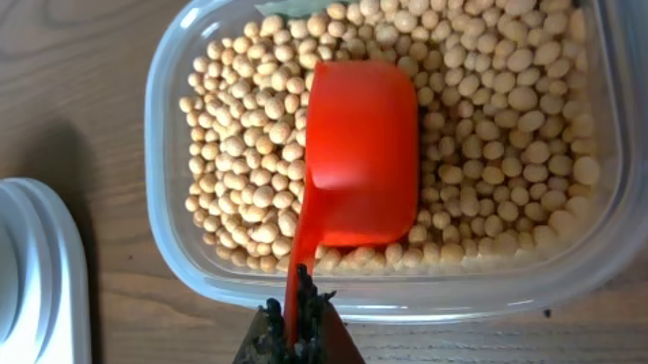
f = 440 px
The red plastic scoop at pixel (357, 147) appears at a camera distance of 5 in.
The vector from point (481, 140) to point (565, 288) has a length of 2 in.
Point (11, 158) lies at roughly 13 in from the camera.
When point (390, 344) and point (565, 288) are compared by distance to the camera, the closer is point (565, 288).
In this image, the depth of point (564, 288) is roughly 4 in.
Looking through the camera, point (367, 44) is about 6 in away.
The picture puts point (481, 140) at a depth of 6 in.
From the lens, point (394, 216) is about 5 in away.
